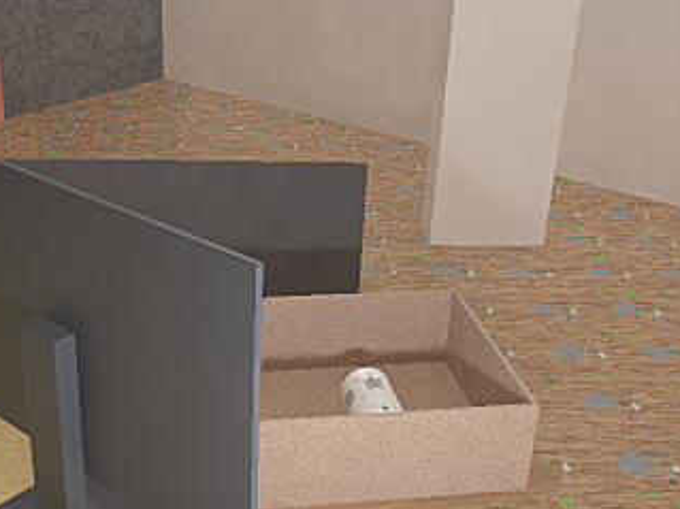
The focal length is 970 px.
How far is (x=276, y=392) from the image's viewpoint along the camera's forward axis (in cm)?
134.1

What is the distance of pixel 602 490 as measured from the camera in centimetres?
218.2

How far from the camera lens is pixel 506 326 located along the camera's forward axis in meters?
2.842

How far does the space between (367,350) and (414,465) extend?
11.61 inches

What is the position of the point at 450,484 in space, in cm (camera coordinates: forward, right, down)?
(116.5, 13.0, 27.3)

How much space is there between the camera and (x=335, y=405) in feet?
4.340

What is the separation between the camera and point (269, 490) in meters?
1.113

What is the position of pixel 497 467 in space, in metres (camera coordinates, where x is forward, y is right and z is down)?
(1.168, 0.185, 0.253)

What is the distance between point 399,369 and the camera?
4.658 feet

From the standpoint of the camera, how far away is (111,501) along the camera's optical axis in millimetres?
1098

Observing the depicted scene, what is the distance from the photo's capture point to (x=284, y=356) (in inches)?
54.59

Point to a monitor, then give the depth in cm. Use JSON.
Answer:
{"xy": [96, 375], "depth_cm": 91.1}
